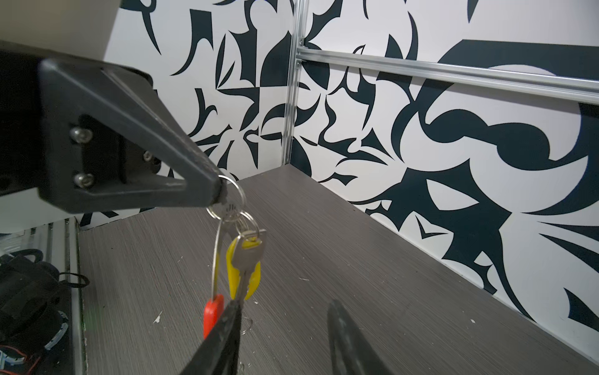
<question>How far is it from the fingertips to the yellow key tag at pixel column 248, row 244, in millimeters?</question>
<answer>36 mm</answer>
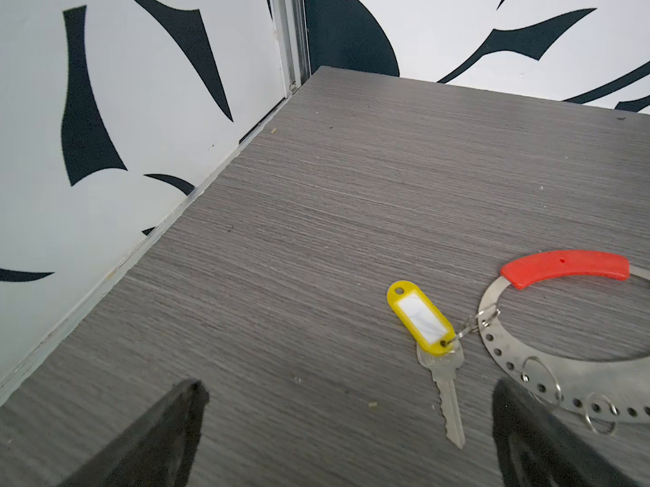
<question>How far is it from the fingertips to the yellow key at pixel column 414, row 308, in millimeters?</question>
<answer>100 mm</answer>
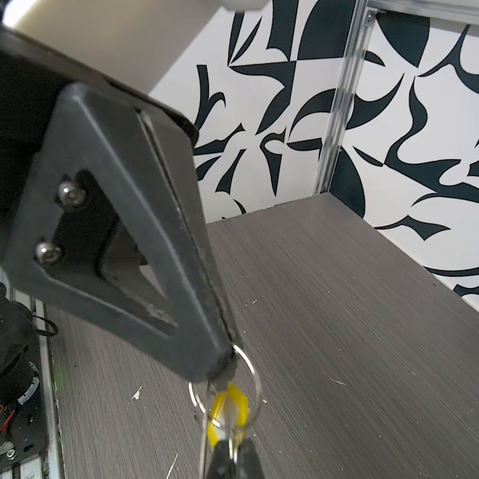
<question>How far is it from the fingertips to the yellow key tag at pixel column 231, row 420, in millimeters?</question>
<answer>9 mm</answer>
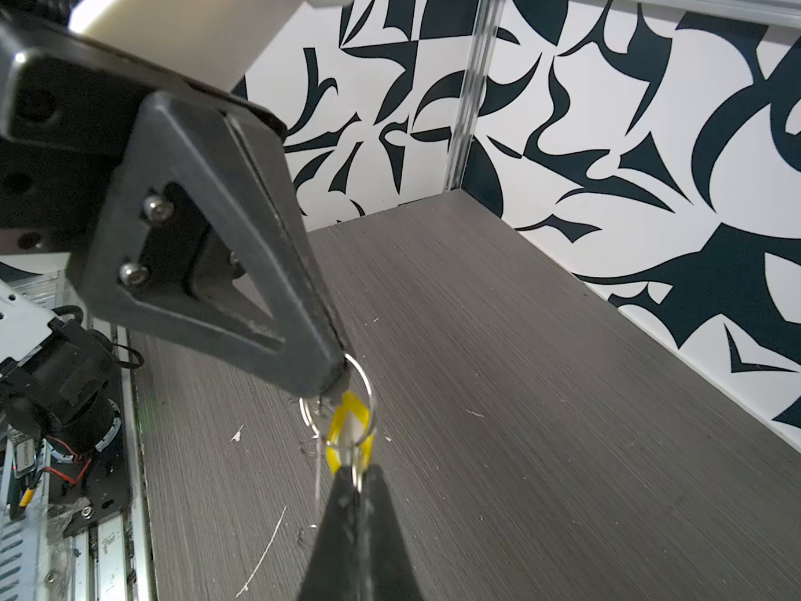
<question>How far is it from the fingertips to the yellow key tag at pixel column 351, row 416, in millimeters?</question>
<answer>15 mm</answer>
